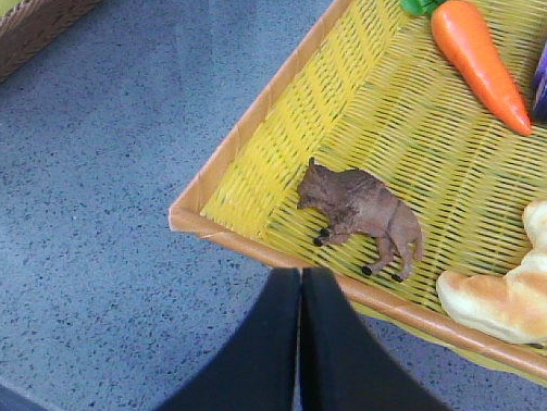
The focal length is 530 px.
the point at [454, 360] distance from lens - 315 millimeters.
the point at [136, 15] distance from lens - 510 millimeters.
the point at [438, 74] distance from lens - 452 millimeters.
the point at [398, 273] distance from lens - 326 millimeters.
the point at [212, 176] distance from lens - 300 millimeters.
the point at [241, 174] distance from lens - 321 millimeters.
